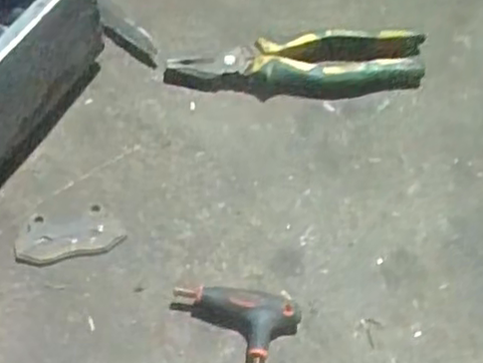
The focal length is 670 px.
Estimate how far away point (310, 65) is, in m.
0.510
